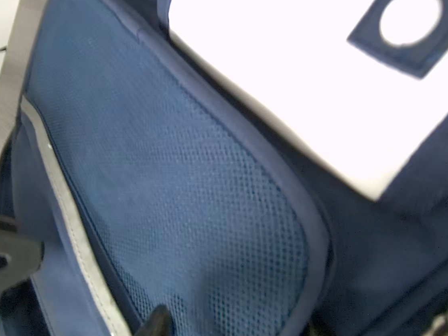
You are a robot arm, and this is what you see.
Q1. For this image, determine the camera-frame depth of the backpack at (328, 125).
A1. 84 mm

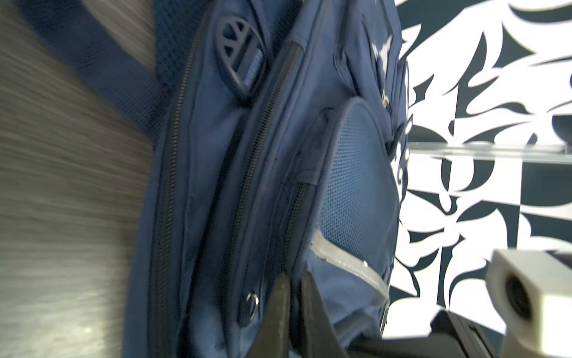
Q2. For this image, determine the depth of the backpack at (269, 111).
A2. 90 mm

